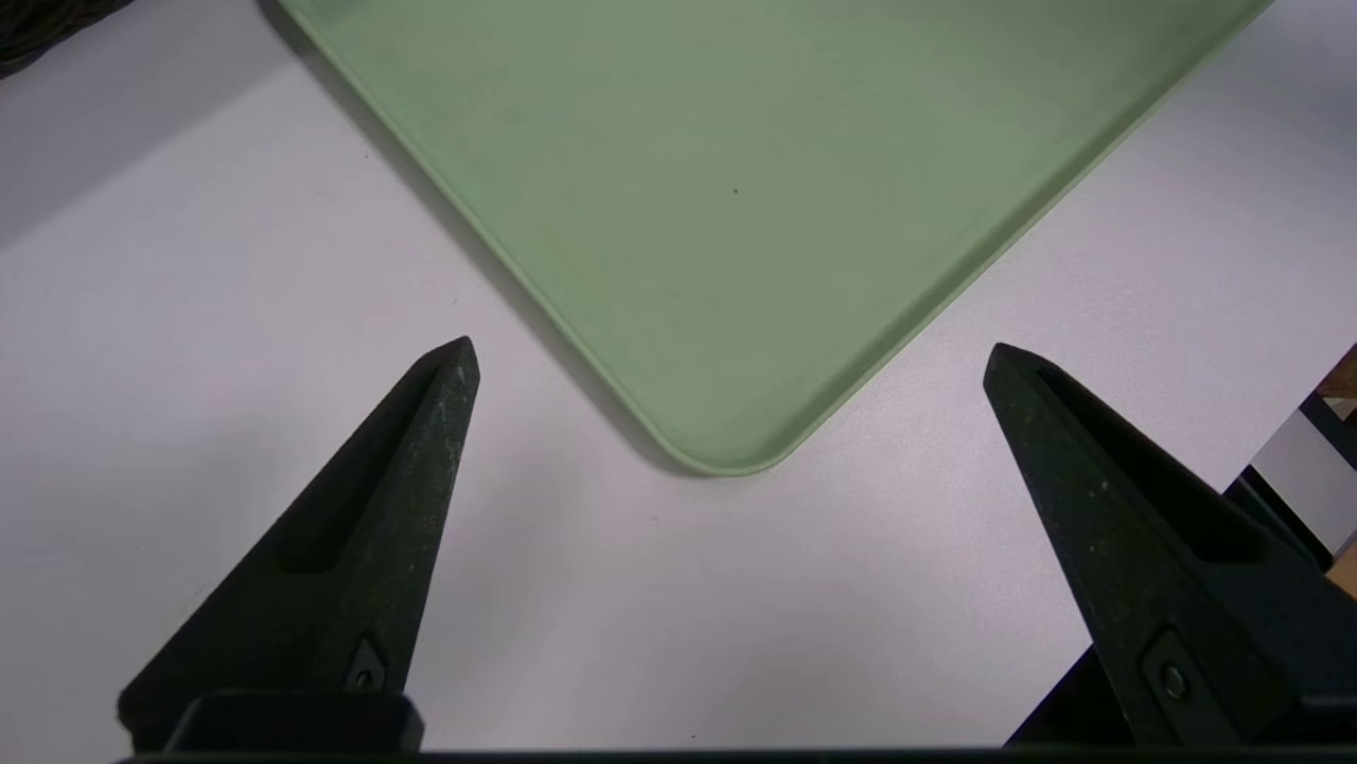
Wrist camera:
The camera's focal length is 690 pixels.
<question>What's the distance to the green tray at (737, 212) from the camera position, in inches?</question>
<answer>Approx. 10.5 inches.</answer>
